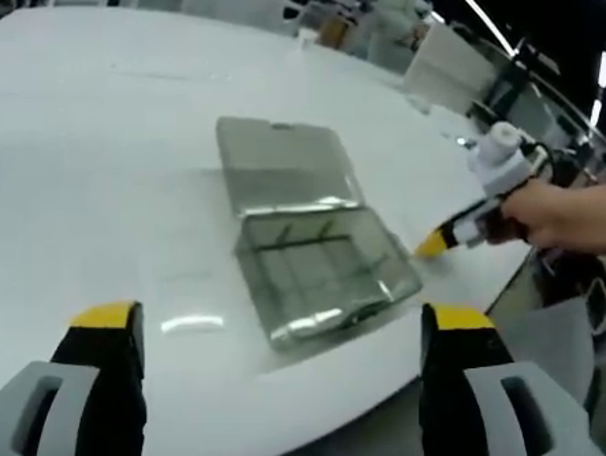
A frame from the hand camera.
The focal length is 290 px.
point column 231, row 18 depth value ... 93.0 centimeters.
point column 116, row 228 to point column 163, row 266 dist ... 6.1 centimeters.
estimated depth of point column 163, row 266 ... 23.7 centimeters.
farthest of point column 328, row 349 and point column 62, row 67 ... Point column 62, row 67.
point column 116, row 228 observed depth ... 23.5 centimeters.
